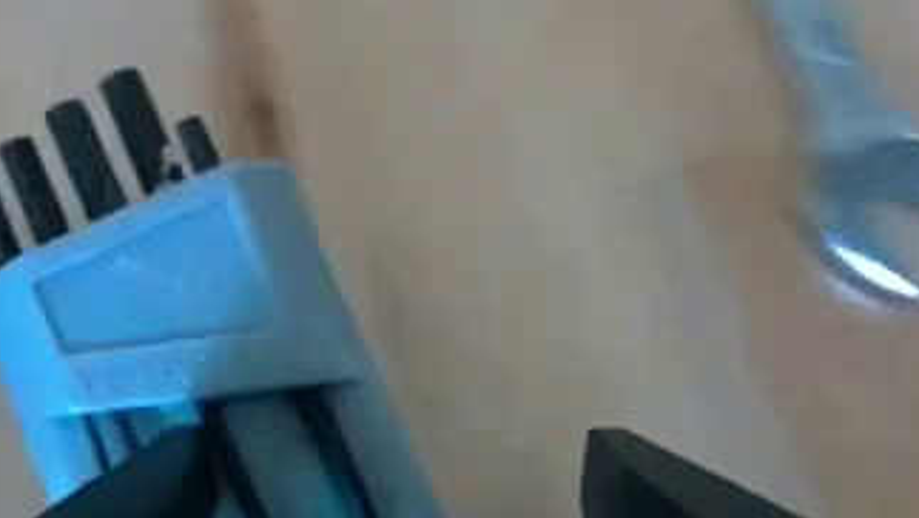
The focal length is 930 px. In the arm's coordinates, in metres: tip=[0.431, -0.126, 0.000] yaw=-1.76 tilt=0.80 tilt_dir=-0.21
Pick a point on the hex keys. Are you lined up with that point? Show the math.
Hex keys: at (177, 348)
Spot straight below the gripper: (409, 472)
Error right in the picture ≈ -0.027 m
Error up in the picture ≈ 0.011 m
Picture right, in the arm's axes = (cos(yaw), sin(yaw)) = (cos(-1.76), sin(-1.76)) = (-0.188, -0.982)
Picture up, in the arm's axes = (-sin(yaw), cos(yaw)) = (0.982, -0.188)
Move = error right · picture right + error up · picture up = -0.027 · (-0.188, -0.982) + 0.011 · (0.982, -0.188) = (0.016, 0.024) m
Goal = tip + move = (0.431, -0.126) + (0.016, 0.024) = (0.447, -0.102) m
Length of the move = √(0.016² + 0.024²) = 0.029 m
Lined up (within 0.02 m)? 0.029 ≥ 0.02, so no
